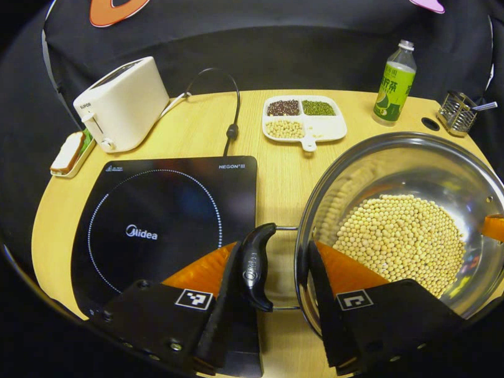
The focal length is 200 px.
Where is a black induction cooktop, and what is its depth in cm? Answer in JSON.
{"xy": [171, 206], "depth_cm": 19.6}
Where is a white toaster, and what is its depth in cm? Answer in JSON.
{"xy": [121, 103], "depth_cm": 25.5}
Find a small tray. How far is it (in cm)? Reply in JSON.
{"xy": [325, 127], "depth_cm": 34.2}
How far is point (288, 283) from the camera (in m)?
0.17
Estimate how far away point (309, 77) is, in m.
0.52
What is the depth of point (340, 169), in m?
0.16
